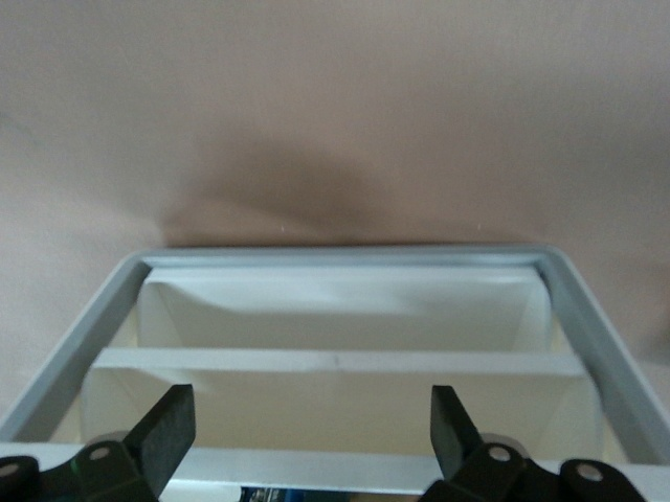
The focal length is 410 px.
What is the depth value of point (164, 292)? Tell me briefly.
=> About 272 millimeters.
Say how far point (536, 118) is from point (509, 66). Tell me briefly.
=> approx 32 millimeters
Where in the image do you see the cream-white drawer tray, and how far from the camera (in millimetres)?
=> (336, 314), 273 millimeters
